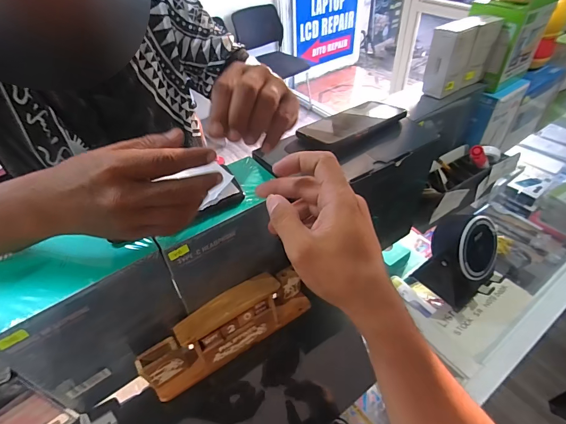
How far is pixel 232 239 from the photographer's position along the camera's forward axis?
401 millimetres

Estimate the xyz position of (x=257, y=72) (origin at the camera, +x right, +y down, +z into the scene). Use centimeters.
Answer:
(-2.5, -13.3, 32.5)

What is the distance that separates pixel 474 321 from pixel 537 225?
0.637 meters

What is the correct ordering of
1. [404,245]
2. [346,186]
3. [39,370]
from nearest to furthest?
[346,186] < [39,370] < [404,245]

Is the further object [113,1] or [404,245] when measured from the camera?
[404,245]

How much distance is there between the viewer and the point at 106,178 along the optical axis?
25.9 cm

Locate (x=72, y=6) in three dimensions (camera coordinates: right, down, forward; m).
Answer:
(-0.288, -0.282, 0.466)

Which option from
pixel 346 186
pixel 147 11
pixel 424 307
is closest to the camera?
pixel 346 186

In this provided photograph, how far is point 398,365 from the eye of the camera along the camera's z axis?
0.906ft

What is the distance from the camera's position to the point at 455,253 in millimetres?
466

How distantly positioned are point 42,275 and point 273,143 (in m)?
0.259

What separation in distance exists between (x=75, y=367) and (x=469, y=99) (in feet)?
2.486

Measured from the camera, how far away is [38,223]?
11.60 inches

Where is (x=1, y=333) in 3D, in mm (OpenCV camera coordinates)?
(-239, 104, 289)

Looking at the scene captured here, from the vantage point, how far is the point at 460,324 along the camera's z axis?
1.662 feet

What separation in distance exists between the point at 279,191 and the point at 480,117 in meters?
0.526

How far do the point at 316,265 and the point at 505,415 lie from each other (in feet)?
4.486

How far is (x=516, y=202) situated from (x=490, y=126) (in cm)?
46.2

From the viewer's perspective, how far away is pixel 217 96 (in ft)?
1.011

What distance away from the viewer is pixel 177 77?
0.585 m

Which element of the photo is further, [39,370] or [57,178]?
[39,370]

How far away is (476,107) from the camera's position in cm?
65.4
